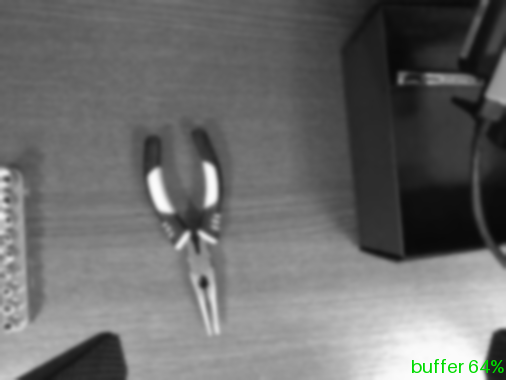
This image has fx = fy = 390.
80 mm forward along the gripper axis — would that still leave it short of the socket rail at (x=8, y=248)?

yes

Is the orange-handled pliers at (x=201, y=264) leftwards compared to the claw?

yes

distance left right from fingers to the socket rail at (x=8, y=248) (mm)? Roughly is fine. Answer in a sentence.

The off-center distance of the socket rail at (x=8, y=248) from the gripper centerline is 215 mm to the left.

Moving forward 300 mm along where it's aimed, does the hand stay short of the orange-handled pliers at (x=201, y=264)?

no

